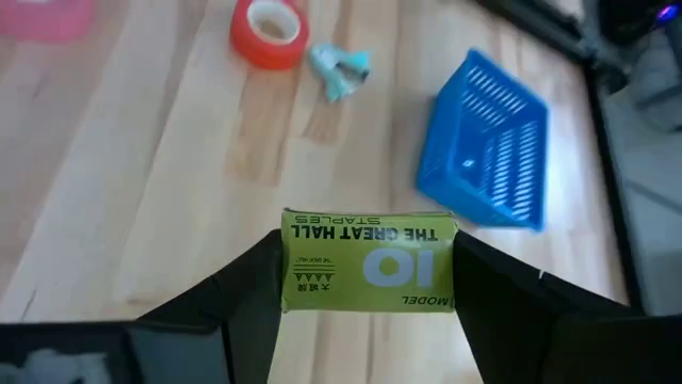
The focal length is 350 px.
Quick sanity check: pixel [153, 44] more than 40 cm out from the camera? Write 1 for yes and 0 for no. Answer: 0
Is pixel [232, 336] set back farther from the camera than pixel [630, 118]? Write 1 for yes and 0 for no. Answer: 0
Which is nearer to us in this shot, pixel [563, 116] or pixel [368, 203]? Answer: pixel [368, 203]
